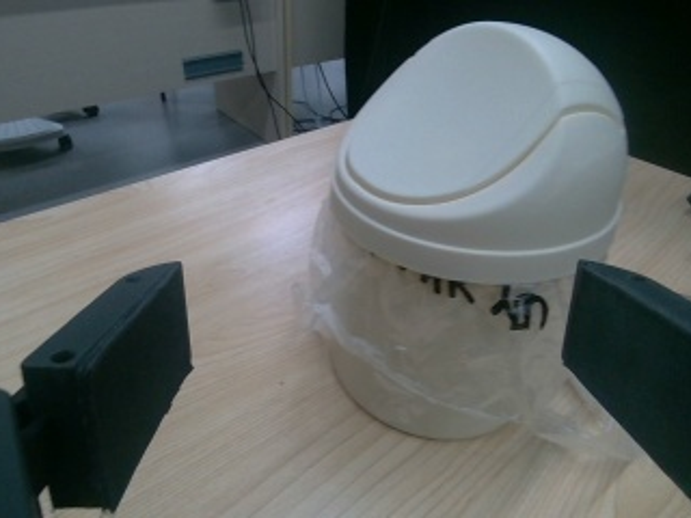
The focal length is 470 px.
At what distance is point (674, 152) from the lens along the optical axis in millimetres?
1184

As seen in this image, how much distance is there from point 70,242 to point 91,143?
5.602ft

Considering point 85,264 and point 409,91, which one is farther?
point 85,264

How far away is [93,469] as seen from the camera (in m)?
0.064

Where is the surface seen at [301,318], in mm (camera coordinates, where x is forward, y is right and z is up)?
(334, -32, -42)

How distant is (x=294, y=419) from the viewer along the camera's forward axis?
0.270 m

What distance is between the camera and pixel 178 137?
1935 mm

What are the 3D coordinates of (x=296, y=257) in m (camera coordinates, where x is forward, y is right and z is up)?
(0.387, -0.041, 0.001)

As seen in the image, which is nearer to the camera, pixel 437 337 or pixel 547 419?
pixel 437 337

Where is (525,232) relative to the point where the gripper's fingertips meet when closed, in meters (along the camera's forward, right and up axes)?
(0.061, 0.061, 0.017)

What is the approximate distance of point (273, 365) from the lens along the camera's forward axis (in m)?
0.299

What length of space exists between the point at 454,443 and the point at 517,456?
0.112 feet

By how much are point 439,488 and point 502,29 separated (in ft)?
0.721

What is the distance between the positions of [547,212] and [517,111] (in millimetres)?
40

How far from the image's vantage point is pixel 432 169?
0.627 feet

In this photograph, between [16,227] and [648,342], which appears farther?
[16,227]

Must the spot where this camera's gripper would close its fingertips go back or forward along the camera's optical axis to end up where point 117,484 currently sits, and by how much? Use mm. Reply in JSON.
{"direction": "back", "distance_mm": 45}

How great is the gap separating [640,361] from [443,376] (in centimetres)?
13.3

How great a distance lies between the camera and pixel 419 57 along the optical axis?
0.222m

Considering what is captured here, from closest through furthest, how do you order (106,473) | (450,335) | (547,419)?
(106,473), (450,335), (547,419)

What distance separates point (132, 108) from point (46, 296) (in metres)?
2.098

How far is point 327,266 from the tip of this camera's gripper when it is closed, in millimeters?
120

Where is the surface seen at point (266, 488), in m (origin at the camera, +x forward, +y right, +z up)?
(0.237, -0.040, -0.117)

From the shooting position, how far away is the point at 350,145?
22.7cm

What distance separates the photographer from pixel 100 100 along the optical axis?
53.35 inches

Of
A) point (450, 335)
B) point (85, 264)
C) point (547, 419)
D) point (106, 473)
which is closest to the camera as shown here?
point (106, 473)

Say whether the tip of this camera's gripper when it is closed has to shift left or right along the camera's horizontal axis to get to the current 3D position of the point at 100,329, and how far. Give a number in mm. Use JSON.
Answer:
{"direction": "left", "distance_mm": 43}
